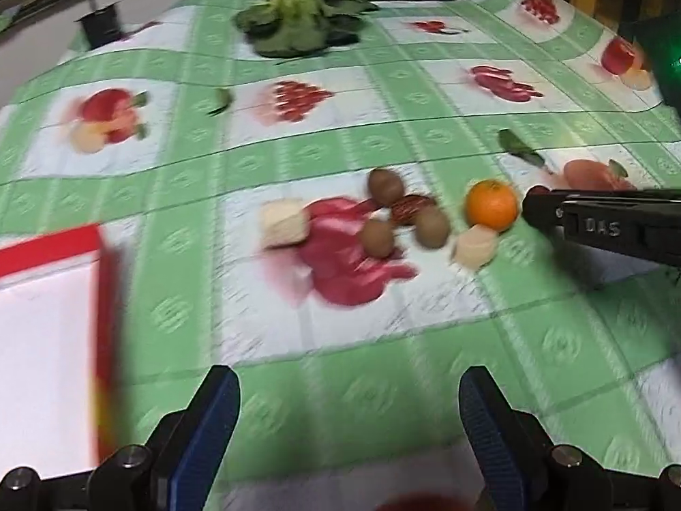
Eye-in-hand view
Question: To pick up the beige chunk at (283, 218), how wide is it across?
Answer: I'd put it at 26mm.

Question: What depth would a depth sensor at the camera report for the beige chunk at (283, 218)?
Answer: About 225mm.

